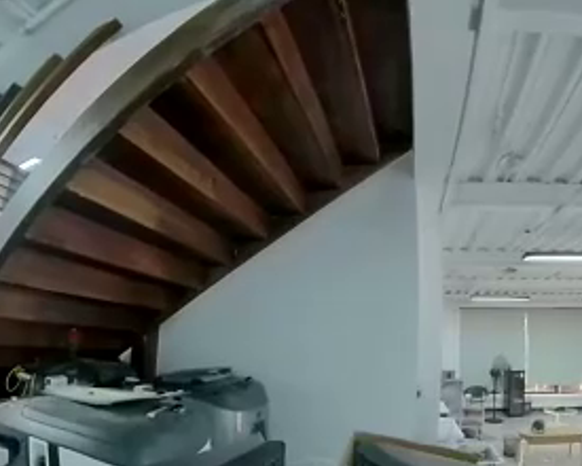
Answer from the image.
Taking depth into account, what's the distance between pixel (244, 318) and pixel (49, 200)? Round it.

4 feet.

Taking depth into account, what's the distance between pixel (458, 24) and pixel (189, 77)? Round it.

3 feet.

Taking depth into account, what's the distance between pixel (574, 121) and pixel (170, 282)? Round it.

9 feet.

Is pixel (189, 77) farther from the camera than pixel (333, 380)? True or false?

False.

